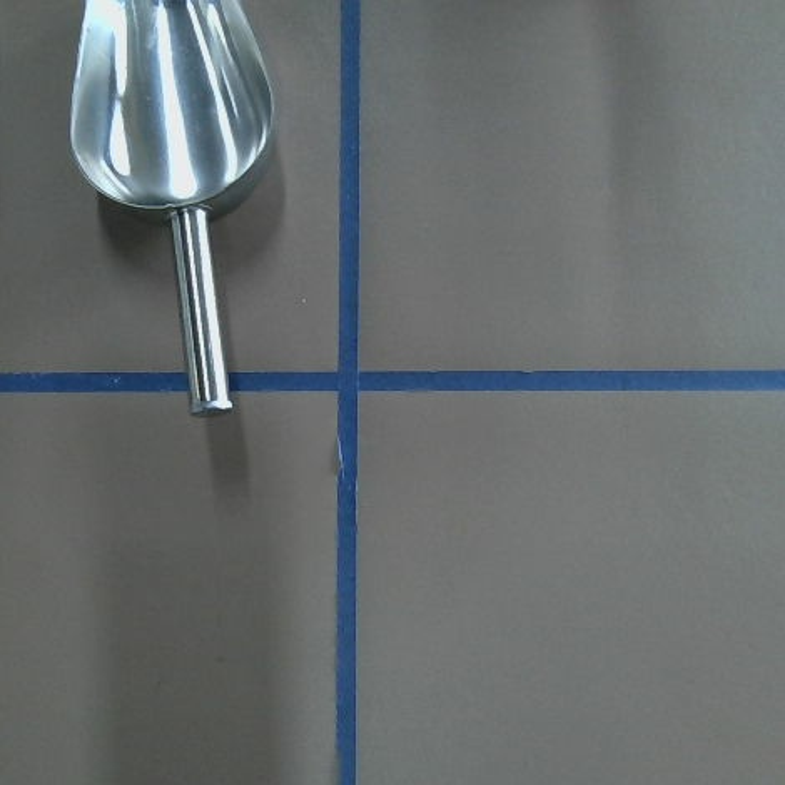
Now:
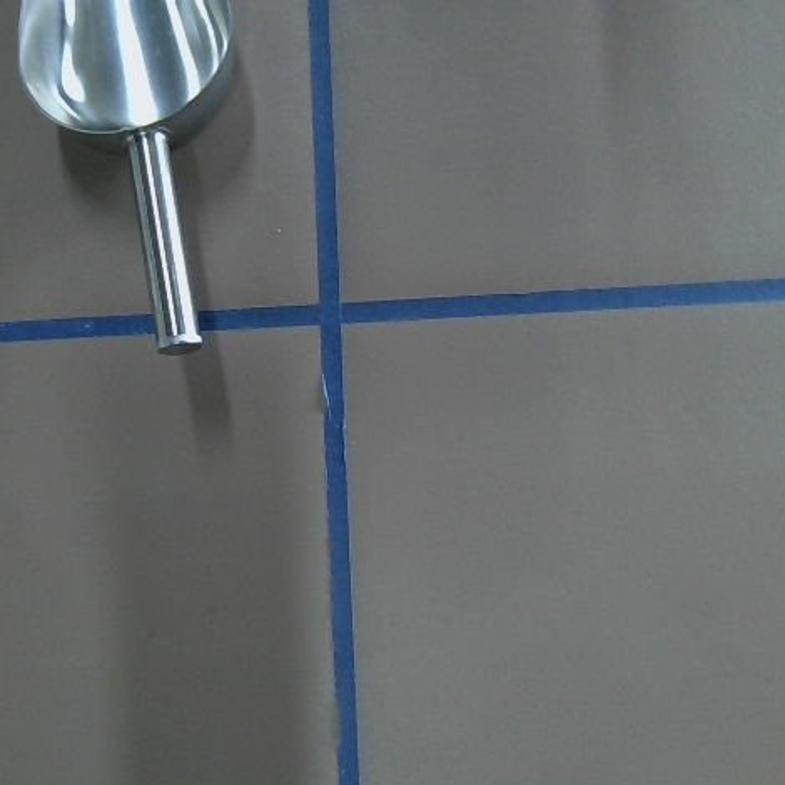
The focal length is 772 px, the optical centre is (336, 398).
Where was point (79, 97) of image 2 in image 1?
[125, 170]
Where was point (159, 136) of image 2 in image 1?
[200, 212]
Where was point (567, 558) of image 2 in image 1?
[561, 623]
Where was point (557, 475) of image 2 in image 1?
[554, 543]
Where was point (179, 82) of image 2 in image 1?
[219, 160]
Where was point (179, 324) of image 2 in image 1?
[212, 390]
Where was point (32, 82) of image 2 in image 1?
[82, 153]
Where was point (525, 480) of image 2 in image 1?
[525, 547]
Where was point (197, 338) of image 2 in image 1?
[228, 403]
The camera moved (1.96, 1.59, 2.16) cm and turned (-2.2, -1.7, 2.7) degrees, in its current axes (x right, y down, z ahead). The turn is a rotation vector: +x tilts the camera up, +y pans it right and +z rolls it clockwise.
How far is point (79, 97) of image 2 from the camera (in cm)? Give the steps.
In image 1: (125, 170)
Lens distortion: small
Without the rotation = (125, 170) rotated by (2.2, 1.7, -2.7) degrees = (136, 149)
Shift in x = 136 - 79 = 57 px
Pixels from centre = 136 - 336 = -200 px
Depth = (focal length * move right - pixels from centre * move ahead) / shift = (772 * 1.96 - (-200) * 2.16) / 57 = (1513.12 - (-432)) / 57 = 1945.12 / 57 = 34.1 cm
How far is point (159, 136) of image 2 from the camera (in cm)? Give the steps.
In image 1: (200, 212)
Lens distortion: small
Without the rotation = (200, 212) rotated by (2.2, 1.7, -2.7) degrees = (213, 187)
Shift in x = 213 - 159 = 54 px
Pixels from centre = 213 - 336 = -123 px
Depth = (focal length * move right - pixels from centre * move ahead) / shift = (772 * 1.96 - (-123) * 2.16) / 54 = (1513.12 - (-265.68)) / 54 = 1778.8 / 54 = 32.9 cm
